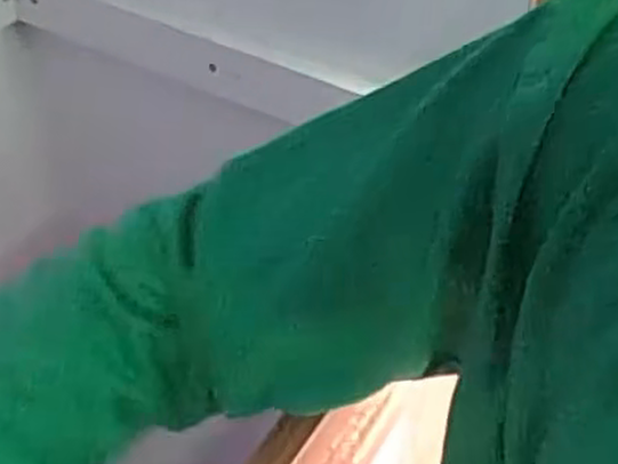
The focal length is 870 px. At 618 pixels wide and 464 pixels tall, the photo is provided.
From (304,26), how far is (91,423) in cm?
39.7

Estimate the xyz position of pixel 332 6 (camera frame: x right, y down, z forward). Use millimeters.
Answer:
(19, -179, 681)

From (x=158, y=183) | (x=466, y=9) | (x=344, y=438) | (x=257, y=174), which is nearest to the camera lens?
(x=257, y=174)

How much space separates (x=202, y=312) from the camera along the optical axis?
0.391 meters

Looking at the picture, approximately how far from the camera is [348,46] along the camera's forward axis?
71.6 cm

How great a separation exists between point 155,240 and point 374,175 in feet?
0.417

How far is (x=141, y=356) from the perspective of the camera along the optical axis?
39.4cm

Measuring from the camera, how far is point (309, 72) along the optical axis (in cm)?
65.9

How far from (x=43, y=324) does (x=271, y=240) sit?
4.24 inches

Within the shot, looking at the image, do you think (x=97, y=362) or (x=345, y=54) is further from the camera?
(x=345, y=54)

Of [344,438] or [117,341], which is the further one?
[344,438]

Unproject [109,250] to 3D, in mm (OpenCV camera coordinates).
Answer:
(-89, 8, 398)

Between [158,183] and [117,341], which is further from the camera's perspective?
[158,183]

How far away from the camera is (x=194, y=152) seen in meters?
0.798

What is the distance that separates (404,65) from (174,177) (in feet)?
0.814

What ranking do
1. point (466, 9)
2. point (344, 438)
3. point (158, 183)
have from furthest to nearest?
point (158, 183)
point (466, 9)
point (344, 438)

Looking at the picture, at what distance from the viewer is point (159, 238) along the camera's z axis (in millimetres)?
406

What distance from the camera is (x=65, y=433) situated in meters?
0.402

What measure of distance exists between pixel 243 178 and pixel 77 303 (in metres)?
0.092

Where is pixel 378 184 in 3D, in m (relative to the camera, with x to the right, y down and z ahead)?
(0.026, -0.018, 0.322)

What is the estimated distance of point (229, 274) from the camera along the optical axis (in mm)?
383

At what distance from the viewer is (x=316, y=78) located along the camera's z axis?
2.145ft

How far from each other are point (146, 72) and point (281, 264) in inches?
17.02
